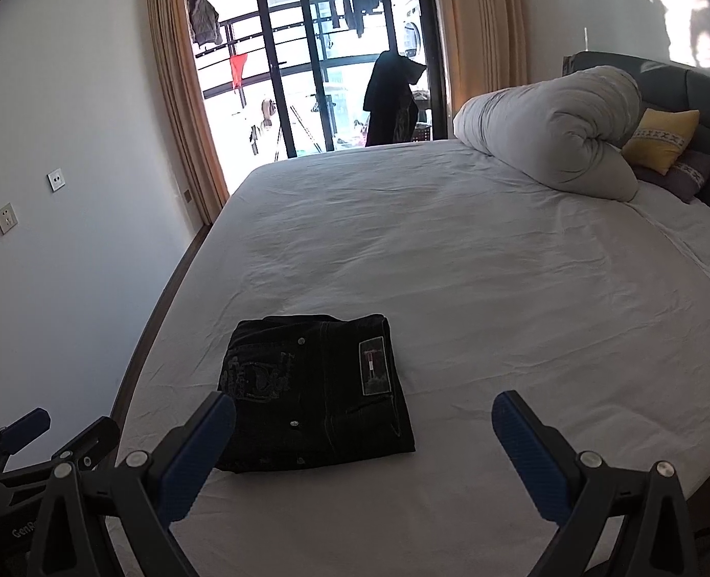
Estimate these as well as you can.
am i right that the spot at pixel (x=469, y=534) is further from camera than the spot at pixel (x=564, y=253)
No
Please report the distance between the lens and the spot at pixel (x=271, y=370). [meters] Use a full sentence.
The distance between the lens and the spot at pixel (x=271, y=370) is 0.389 m.
Range to the bed located at (x=464, y=254), in meters? Use a full sentence.
From the viewpoint of this photo, the bed located at (x=464, y=254) is 0.615 m away.
Determine whether the spot at pixel (x=603, y=325) is positioned at a distance of less than 0.3 m from the camera.
No
Need the closer of the spot at pixel (x=393, y=284) and the spot at pixel (x=208, y=165) to the camera. Use a full sentence.
Of the spot at pixel (x=393, y=284) and the spot at pixel (x=208, y=165), the shallower in depth is the spot at pixel (x=393, y=284).
depth from camera for the spot at pixel (x=333, y=157)
[meters] Use a full sentence.
The camera is separated from the spot at pixel (x=333, y=157) by 1.334 m.
How far would I have to move to get from the spot at pixel (x=603, y=325) to the bed located at (x=464, y=254) in a straight line, in meters? Use a full sentence.
The estimated distance from the bed located at (x=464, y=254) to the spot at pixel (x=603, y=325) is 0.314 m.
